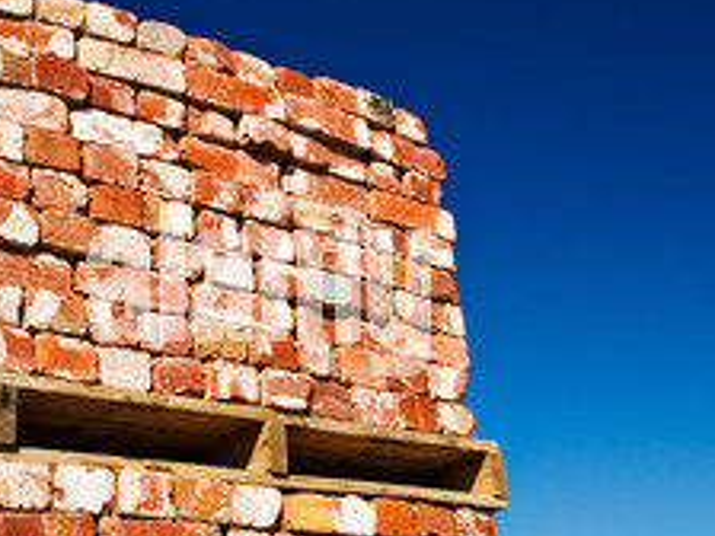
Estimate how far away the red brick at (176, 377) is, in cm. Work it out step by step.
Endpoints: (152, 377), (205, 377)
True size ≈ 19.1 cm
Apparent size = 205 - 152 = 53 px
Focal length ≈ 1130 px
Depth = focal length × true size / apparent size = 1130 × 19.1 / 53 = 407.2 cm
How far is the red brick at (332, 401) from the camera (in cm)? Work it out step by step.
Endpoints: (310, 410), (355, 410)
True size ≈ 17.8 cm
Apparent size = 355 - 310 = 45 px
Depth = focal length × true size / apparent size = 1130 × 17.8 / 45 = 447.0 cm
